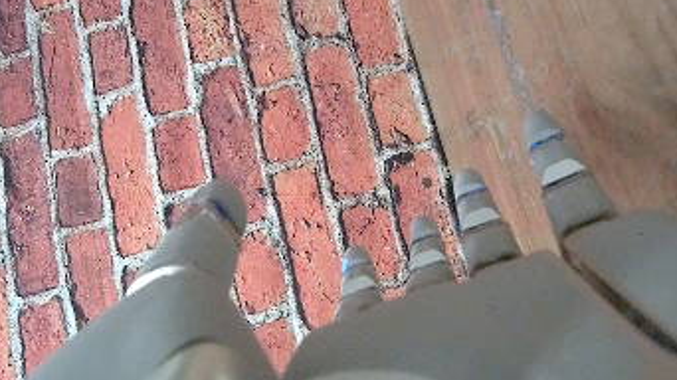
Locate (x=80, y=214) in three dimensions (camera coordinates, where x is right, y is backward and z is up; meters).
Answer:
(-0.318, -0.568, -0.027)

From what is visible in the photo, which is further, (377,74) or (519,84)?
(377,74)

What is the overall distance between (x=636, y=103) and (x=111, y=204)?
1.859 ft

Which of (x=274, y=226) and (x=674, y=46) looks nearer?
(x=674, y=46)

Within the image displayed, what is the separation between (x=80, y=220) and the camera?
56.7 cm

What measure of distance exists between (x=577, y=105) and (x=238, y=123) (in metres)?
0.432

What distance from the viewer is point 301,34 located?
0.560 meters

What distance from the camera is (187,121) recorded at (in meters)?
0.564

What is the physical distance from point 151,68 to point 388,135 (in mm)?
318

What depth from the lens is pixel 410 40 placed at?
0.527m

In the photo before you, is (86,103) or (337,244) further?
(86,103)

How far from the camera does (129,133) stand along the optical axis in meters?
0.573

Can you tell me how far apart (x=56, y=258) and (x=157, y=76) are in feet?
0.788

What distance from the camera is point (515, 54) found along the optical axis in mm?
240

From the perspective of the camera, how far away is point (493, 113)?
1.001 feet

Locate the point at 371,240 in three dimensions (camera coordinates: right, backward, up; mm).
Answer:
(40, -514, -54)

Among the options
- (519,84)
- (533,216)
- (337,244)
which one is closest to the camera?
(519,84)

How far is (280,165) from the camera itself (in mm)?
541

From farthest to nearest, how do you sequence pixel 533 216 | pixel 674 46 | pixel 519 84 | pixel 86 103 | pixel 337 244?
pixel 86 103 > pixel 337 244 > pixel 533 216 > pixel 519 84 > pixel 674 46

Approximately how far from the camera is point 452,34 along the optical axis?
352 millimetres

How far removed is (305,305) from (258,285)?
2.37 inches

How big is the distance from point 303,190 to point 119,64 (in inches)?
11.51

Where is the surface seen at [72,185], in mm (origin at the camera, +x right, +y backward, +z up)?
(-333, -575, 7)
